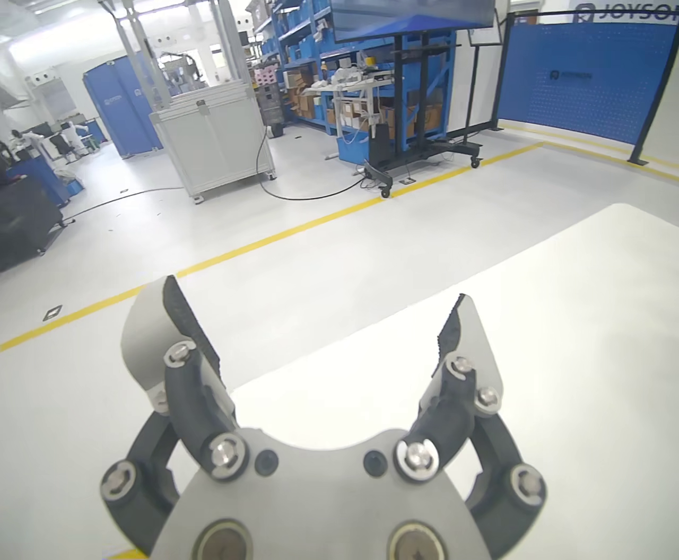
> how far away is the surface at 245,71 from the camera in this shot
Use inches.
88.9
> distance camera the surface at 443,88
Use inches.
98.7
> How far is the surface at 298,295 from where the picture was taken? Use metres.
1.395
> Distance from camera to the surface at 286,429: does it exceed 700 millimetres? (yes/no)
no
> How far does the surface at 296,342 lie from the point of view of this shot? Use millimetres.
1163
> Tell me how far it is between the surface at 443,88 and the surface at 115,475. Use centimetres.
344.8
